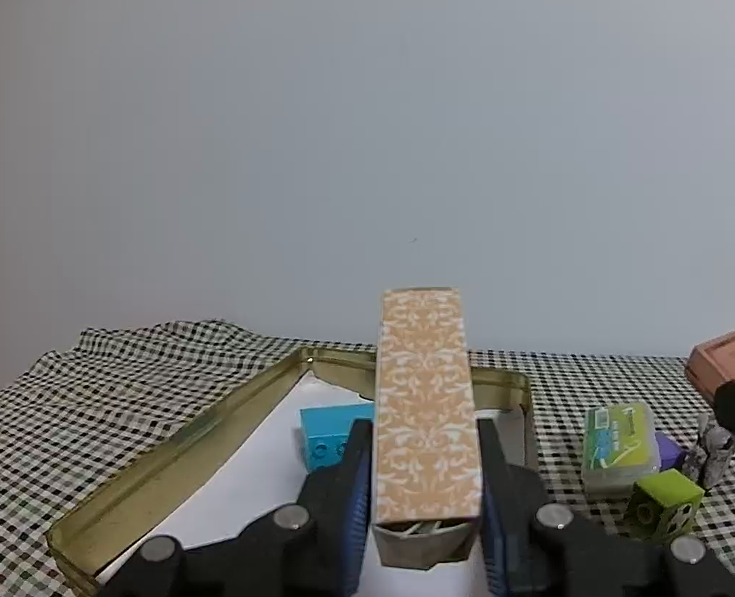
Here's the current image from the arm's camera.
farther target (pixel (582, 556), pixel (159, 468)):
Pixel (159, 468).
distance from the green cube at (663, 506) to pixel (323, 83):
0.504 metres.
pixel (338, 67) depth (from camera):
0.465 metres.
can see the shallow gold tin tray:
Yes.
